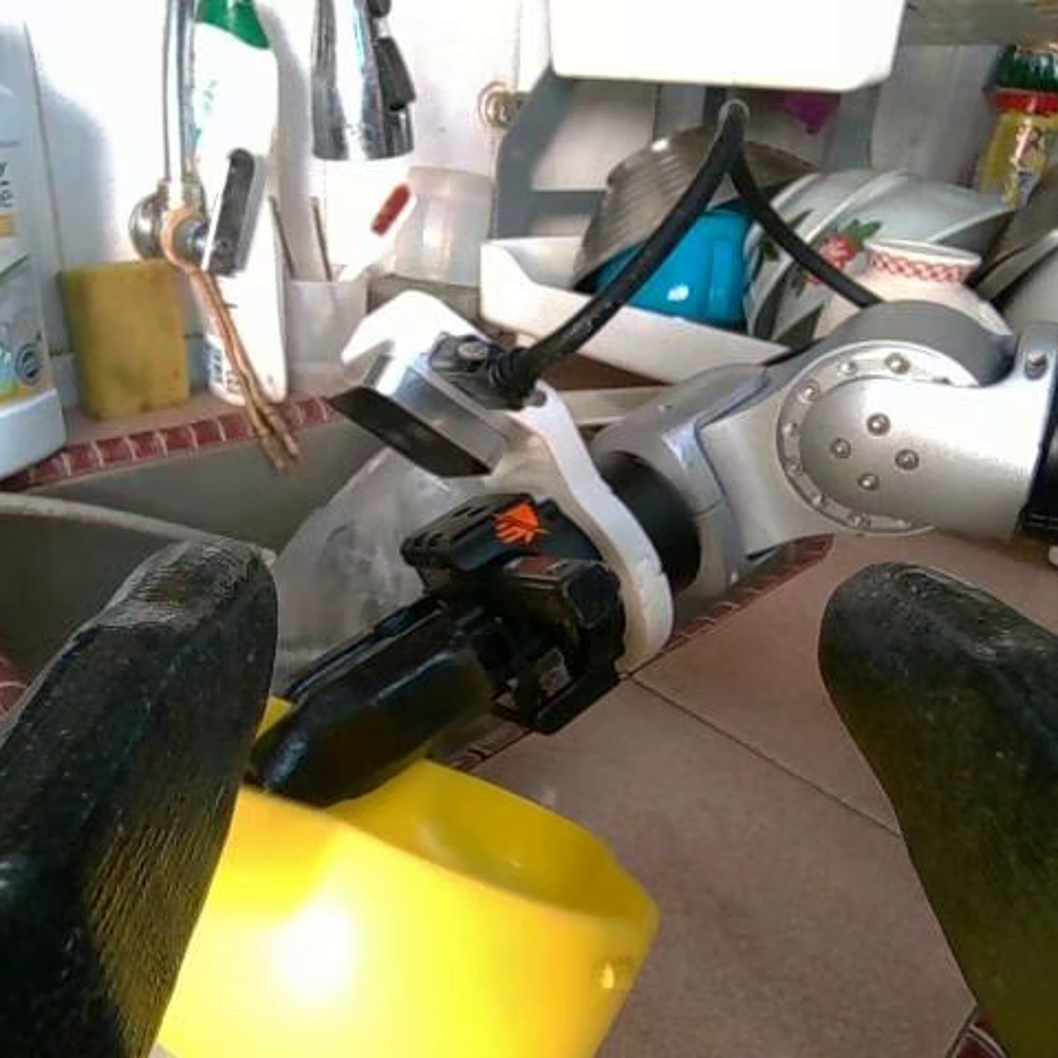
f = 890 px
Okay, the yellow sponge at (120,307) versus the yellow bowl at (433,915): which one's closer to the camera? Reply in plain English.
That would be the yellow bowl.
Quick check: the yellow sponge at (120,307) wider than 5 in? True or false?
false
